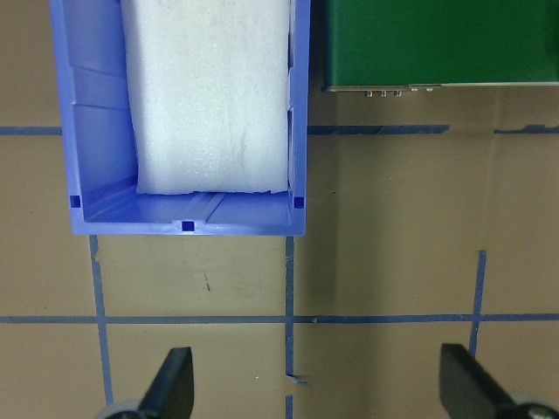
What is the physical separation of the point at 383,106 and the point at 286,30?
138mm

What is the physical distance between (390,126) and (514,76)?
13.0 centimetres

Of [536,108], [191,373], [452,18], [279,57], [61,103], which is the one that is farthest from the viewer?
[536,108]

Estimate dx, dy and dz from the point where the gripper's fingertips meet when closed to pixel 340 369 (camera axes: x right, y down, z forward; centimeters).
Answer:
(6.5, 15.3, 37.6)

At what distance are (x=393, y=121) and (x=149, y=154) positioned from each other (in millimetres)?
277

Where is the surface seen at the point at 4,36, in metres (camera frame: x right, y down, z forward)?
(-0.305, -0.193, 0.443)

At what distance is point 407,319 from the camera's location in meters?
0.522

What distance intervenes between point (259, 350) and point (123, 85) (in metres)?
0.357

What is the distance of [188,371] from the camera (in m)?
0.141

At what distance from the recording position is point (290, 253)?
501 mm

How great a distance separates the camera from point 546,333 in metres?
0.529

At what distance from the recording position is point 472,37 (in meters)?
0.379

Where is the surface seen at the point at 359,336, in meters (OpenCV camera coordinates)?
(0.101, 0.163, 0.526)

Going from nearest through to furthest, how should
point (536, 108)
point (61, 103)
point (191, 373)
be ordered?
point (191, 373) < point (61, 103) < point (536, 108)

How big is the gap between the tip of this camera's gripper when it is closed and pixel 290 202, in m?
0.220

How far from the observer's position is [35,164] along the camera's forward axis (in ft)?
1.555

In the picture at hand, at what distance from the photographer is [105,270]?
0.503 meters

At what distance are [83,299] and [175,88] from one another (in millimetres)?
291

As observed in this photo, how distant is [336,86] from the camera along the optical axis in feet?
1.269

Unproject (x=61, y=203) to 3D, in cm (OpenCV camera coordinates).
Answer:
(-26.3, -0.9, 48.4)

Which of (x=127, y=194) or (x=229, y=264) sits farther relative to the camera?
(x=229, y=264)

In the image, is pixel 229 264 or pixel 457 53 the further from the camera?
pixel 229 264

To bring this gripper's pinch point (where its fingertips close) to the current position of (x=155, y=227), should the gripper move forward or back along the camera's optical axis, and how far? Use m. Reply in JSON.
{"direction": "forward", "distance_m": 0.188}

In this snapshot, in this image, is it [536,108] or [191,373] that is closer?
[191,373]

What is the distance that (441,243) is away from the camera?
50.0 cm

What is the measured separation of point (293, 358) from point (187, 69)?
0.376 metres

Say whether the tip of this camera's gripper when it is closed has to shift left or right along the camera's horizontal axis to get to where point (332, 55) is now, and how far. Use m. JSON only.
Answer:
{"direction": "right", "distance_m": 0.035}
